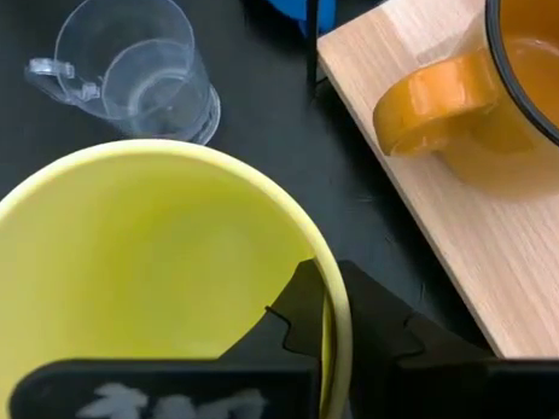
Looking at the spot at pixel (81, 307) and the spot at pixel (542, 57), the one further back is the spot at pixel (542, 57).
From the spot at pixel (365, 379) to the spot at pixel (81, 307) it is 97 millimeters.
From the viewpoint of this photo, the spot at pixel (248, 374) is 34 millimeters away.
